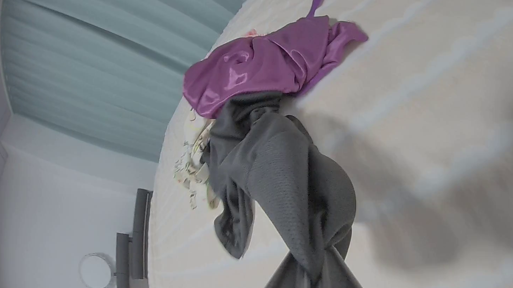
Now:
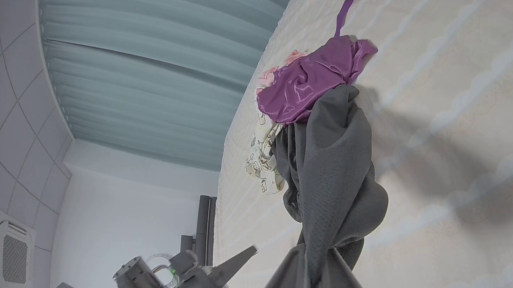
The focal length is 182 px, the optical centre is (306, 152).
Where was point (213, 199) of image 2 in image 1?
[150, 195]
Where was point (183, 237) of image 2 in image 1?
[119, 235]
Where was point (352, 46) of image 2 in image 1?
[330, 30]
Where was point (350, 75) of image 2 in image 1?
[320, 67]
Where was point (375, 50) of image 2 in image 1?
[366, 37]
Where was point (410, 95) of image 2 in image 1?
[421, 110]
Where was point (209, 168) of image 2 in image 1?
[148, 158]
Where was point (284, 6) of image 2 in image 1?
out of view
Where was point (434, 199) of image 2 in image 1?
[448, 280]
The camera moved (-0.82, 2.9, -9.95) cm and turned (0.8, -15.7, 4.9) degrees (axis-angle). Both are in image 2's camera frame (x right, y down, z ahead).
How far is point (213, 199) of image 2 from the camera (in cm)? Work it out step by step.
Match in image 1: (150, 195)
Lens distortion: too large to triangulate
Depth ~ 264.8 cm
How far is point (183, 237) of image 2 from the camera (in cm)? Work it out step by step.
Match in image 1: (119, 235)
Lens distortion: too large to triangulate
Depth ~ 209.8 cm
